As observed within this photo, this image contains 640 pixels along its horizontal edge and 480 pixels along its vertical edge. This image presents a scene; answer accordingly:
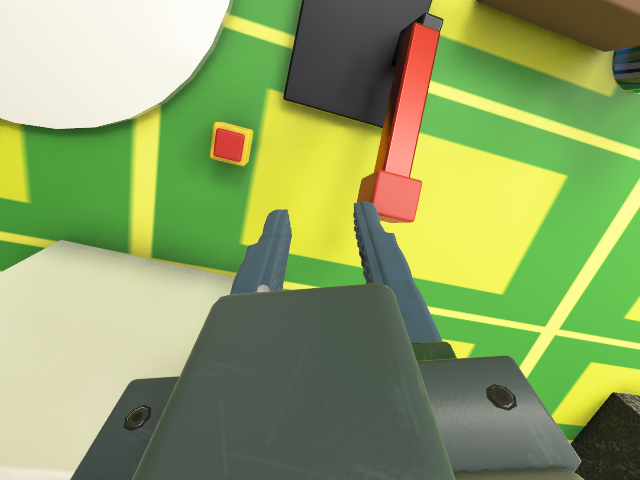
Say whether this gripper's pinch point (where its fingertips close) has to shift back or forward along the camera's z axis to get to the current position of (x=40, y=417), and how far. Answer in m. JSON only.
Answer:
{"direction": "back", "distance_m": 0.032}

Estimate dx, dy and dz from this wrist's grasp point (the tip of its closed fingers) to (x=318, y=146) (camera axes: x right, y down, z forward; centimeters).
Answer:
(-0.2, -6.8, 8.6)

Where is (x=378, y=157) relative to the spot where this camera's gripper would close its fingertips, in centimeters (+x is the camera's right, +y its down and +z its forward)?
(3.5, -4.0, 1.7)

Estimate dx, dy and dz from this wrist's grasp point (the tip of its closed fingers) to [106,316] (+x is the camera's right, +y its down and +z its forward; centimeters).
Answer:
(-14.4, 6.3, 3.2)

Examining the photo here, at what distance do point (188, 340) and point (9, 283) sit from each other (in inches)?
4.95

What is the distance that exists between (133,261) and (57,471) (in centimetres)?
17.3

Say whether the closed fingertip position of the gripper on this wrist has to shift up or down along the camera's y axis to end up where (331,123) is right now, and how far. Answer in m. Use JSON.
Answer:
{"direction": "up", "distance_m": 0.085}

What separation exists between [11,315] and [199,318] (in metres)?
0.106

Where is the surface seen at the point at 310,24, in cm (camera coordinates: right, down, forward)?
(-0.7, -15.2, 21.1)

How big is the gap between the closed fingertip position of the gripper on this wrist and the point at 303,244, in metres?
0.122

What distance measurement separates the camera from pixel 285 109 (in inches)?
9.50

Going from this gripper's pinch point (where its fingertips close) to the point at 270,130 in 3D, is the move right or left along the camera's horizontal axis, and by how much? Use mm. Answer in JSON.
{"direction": "left", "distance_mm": 42}

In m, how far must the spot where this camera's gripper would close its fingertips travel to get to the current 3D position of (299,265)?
0.135

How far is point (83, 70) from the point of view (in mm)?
205

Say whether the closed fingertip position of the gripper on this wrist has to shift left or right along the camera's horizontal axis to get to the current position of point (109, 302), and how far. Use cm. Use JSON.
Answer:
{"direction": "left", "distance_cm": 15.1}

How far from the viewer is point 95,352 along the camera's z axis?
174mm

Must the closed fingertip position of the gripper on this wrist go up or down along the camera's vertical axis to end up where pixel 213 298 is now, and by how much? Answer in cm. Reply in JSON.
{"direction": "down", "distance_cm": 6.1}

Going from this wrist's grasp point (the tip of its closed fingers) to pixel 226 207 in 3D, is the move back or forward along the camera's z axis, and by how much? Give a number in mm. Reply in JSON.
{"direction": "forward", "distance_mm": 99}

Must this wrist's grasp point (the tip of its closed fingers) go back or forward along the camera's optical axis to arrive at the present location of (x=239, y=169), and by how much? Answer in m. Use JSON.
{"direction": "forward", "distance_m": 0.087}

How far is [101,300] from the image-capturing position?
0.212m
